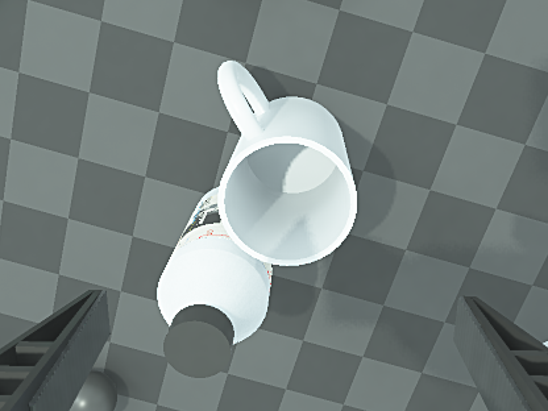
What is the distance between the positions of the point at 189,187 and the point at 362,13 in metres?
0.157

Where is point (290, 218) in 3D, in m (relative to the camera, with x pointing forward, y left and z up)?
(0.310, -0.010, -0.007)

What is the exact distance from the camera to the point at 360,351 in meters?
0.395

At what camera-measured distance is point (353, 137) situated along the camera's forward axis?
1.095 feet

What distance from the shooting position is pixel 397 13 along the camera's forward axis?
0.303 m

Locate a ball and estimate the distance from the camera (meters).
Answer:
[94,402], 0.384 meters

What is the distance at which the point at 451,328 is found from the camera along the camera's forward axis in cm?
38.4

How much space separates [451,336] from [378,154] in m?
0.148

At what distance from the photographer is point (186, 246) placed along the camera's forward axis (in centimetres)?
27.5

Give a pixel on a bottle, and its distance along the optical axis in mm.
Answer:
(210, 294), 251 mm

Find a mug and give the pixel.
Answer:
(286, 179)

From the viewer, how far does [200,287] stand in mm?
253

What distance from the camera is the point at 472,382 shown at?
400 mm

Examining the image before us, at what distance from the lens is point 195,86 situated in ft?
1.073

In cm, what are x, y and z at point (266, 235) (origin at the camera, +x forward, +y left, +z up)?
(28.3, 0.4, -1.6)
